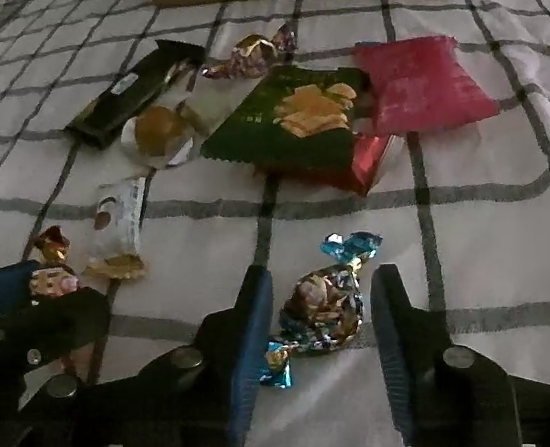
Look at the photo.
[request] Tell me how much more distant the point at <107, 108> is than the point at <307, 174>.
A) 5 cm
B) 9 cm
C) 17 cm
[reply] A)
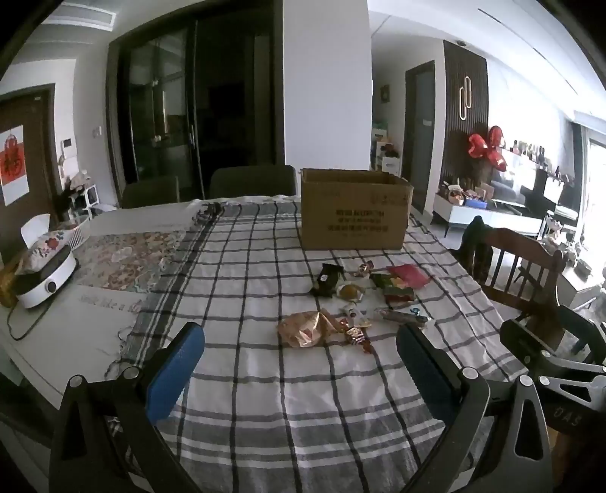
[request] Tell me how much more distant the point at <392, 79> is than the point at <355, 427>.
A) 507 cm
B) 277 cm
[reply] B)
